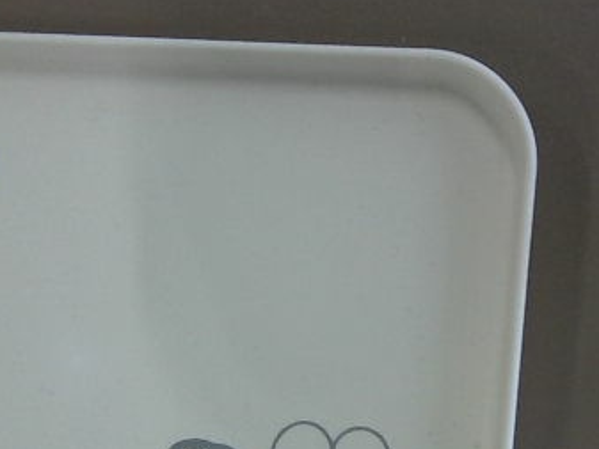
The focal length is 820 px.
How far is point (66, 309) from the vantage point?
11.78 inches

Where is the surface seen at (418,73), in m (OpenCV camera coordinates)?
(0.037, -0.047, 0.259)

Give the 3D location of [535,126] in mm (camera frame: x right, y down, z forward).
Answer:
(74, -31, 253)

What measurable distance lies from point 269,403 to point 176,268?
0.184 ft

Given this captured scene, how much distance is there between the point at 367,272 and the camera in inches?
10.51

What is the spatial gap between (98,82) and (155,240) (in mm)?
58

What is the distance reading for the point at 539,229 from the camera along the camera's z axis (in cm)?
25.2

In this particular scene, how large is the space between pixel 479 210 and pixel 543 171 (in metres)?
0.023

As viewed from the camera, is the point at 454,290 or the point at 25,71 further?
the point at 25,71

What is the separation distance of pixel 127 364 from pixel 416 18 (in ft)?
0.503

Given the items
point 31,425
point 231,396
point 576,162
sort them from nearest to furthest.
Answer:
point 576,162
point 231,396
point 31,425

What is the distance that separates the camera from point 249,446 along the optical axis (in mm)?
278

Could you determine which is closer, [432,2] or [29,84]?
[432,2]

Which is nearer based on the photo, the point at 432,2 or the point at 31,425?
the point at 432,2

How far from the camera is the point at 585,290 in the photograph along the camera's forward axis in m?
0.248

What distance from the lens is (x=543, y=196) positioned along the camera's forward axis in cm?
25.2

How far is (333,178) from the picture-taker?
27.1cm

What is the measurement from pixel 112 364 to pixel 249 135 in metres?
0.094

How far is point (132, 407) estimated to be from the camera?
29.2 cm

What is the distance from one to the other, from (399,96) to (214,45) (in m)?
0.064

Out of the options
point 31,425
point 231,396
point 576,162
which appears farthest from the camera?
point 31,425

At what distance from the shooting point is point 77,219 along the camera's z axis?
29.8 centimetres

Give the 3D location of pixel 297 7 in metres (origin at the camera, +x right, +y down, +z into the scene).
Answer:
(0.000, -0.071, 0.276)
